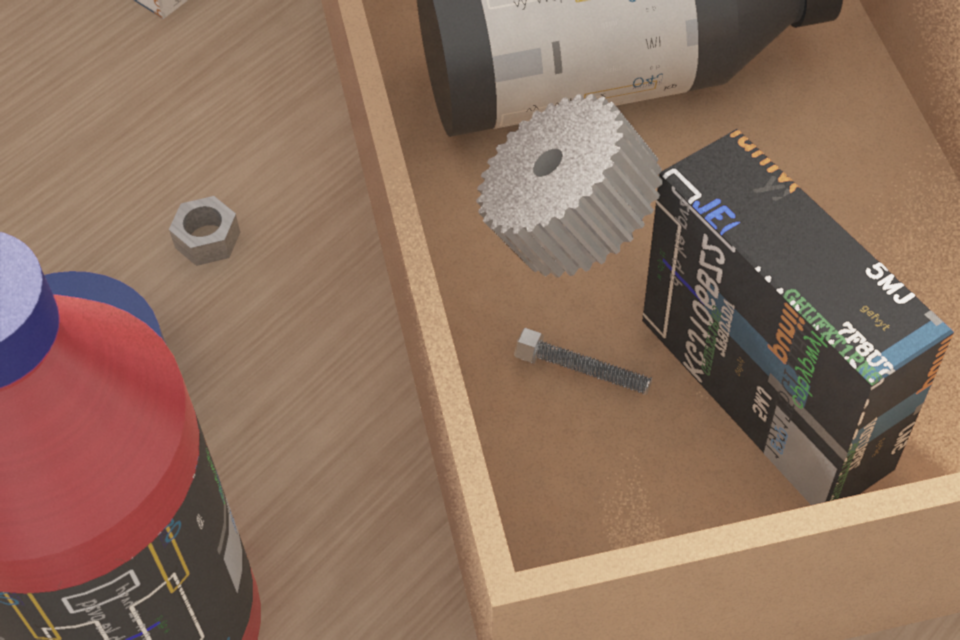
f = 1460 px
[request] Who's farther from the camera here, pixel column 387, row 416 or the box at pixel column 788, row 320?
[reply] Pixel column 387, row 416
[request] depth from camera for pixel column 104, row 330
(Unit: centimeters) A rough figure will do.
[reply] 31 cm
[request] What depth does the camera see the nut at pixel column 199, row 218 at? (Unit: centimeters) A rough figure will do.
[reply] 49 cm
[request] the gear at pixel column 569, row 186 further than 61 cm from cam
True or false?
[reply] False
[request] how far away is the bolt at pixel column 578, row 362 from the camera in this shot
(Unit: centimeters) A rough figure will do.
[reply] 44 cm
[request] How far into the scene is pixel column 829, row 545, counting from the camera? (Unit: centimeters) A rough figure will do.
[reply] 34 cm
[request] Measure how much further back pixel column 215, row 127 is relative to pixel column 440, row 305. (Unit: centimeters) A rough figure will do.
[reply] 14 cm
